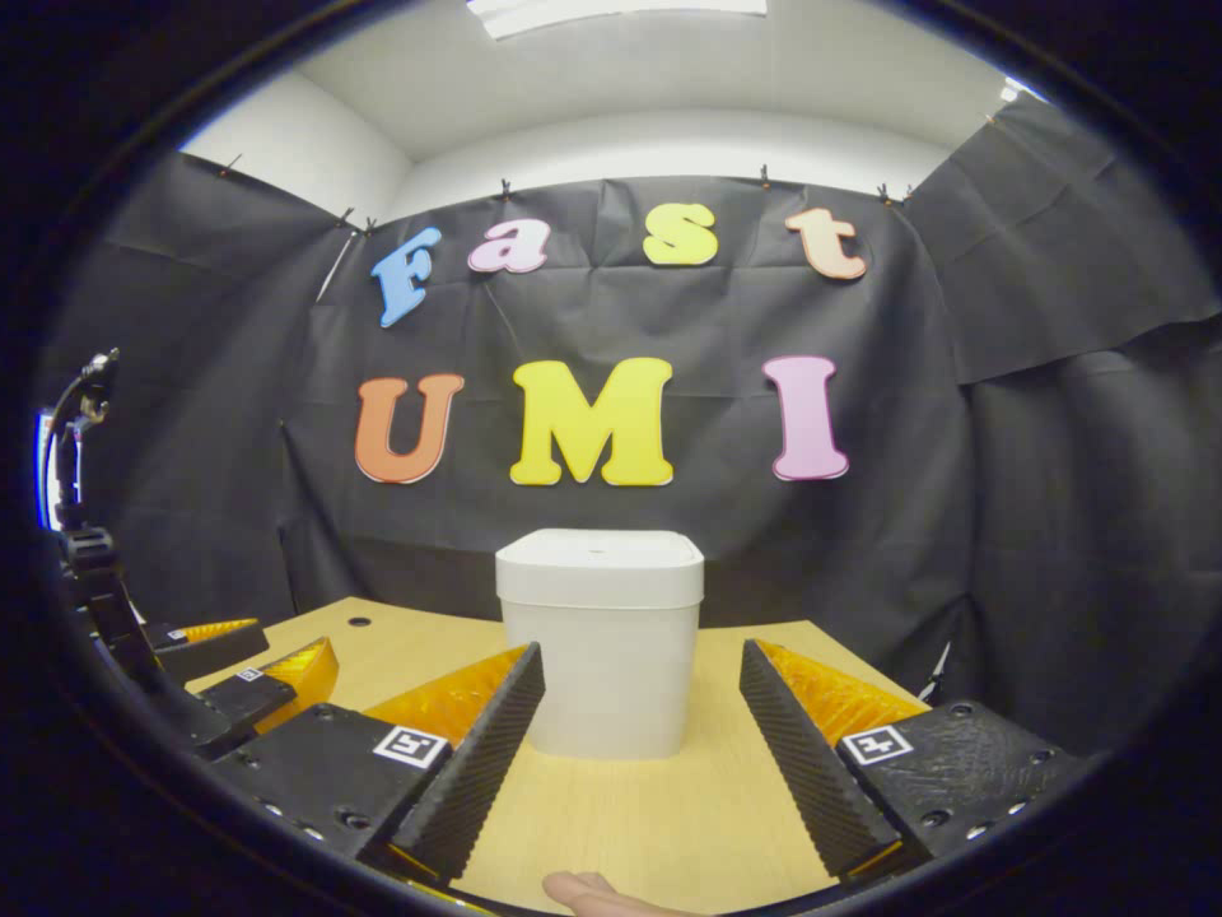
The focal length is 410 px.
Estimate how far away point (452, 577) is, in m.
0.840
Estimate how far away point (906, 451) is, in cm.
77.4
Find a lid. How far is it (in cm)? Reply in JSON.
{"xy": [584, 568], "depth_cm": 34.4}
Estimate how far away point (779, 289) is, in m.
0.849
